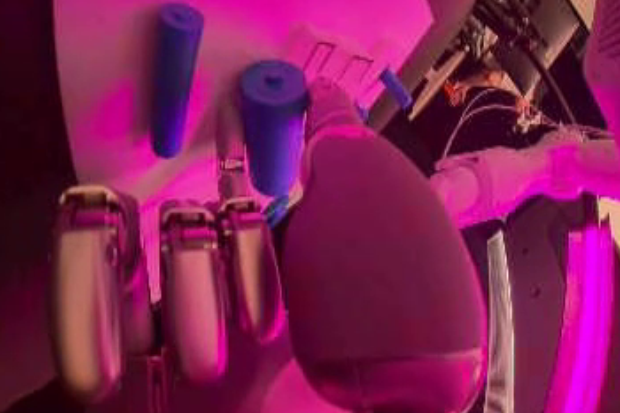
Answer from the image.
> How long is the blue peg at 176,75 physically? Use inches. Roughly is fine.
2 inches
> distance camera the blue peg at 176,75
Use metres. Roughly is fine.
0.07 metres
